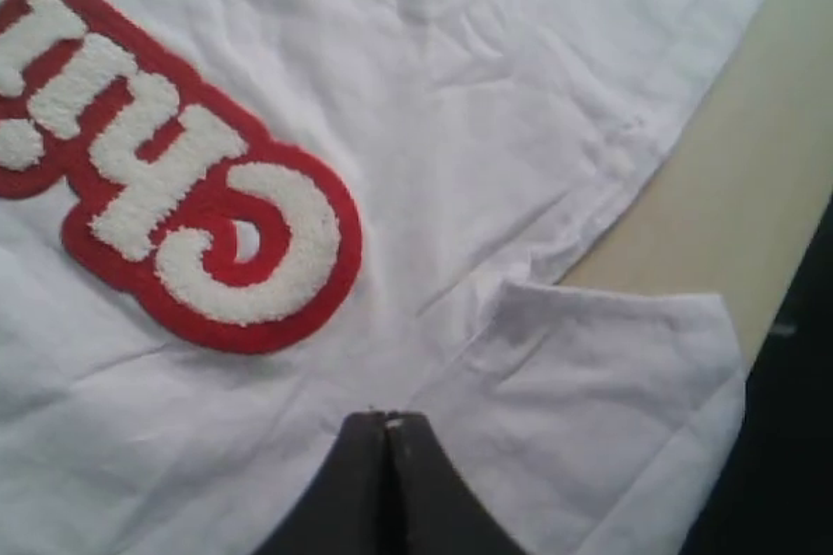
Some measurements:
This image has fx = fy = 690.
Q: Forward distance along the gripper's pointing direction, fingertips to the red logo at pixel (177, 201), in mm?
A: 157 millimeters
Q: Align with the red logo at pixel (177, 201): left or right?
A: left
